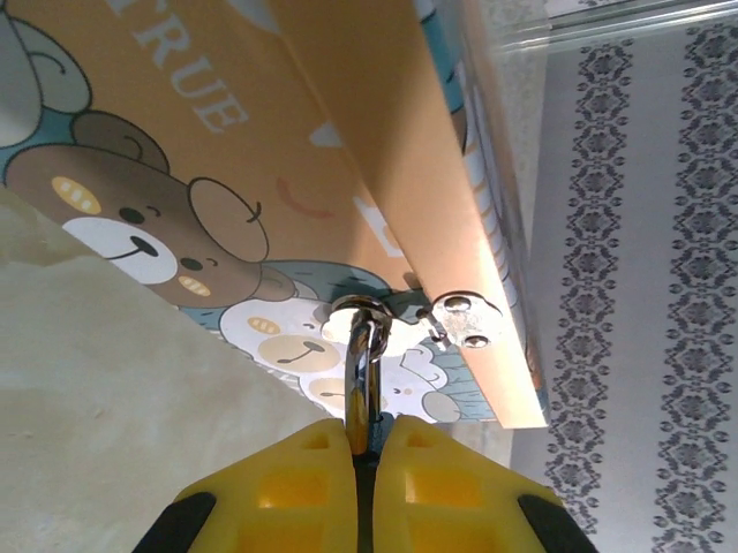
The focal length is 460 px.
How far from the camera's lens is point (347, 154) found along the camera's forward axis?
63 millimetres

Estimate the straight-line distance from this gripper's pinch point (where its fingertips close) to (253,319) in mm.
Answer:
37

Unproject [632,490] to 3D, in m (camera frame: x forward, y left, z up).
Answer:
(0.586, -0.355, -0.275)

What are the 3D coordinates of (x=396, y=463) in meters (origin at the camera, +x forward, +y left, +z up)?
(0.072, -0.006, -0.029)

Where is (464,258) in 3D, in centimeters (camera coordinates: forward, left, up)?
(7.7, -1.7, 0.4)

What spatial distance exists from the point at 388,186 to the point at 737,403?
681mm

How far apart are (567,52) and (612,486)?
2.093ft

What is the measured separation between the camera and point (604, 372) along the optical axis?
61.9 centimetres

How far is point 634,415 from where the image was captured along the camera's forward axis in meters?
0.595

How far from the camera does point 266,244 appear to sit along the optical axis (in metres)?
0.081

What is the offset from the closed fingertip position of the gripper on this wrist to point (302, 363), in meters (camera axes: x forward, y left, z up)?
(0.031, 0.017, 0.011)

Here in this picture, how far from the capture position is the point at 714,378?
0.560 m

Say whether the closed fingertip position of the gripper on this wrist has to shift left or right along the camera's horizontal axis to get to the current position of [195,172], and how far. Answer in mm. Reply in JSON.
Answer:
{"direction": "left", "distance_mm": 26}

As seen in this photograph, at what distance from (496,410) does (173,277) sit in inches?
3.60

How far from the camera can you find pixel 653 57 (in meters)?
0.639

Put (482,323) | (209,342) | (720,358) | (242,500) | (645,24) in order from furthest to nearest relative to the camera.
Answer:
(645,24), (720,358), (209,342), (482,323), (242,500)

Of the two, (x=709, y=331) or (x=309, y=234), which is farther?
(x=709, y=331)

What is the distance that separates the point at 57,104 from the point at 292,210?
0.116 feet

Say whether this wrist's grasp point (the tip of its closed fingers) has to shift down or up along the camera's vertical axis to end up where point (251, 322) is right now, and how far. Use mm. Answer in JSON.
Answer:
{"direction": "up", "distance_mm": 25}

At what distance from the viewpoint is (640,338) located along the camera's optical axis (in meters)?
0.604

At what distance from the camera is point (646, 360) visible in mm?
598

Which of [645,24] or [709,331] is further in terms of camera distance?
[645,24]

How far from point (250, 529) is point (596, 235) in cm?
69.2

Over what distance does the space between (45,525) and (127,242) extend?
8.1 centimetres

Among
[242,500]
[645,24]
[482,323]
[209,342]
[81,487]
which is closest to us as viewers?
[242,500]

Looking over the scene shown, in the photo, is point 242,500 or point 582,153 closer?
point 242,500

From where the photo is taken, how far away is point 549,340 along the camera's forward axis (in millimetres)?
658
